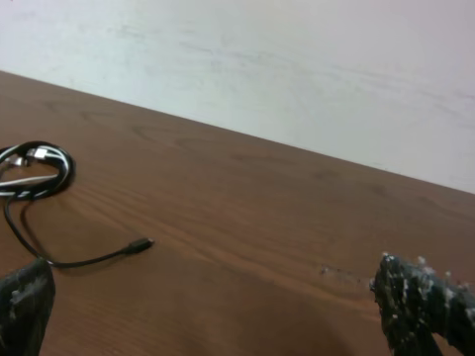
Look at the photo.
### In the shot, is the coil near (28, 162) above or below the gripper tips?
In the shot, the coil near (28, 162) is above the gripper tips.

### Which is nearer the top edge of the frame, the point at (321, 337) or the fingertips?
The fingertips are nearer the top of the frame than the point at (321, 337).

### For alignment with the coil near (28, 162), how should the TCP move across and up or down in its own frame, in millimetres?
It's 249 mm to the left and 93 mm down.

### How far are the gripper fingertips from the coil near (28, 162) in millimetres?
426 mm in a straight line.

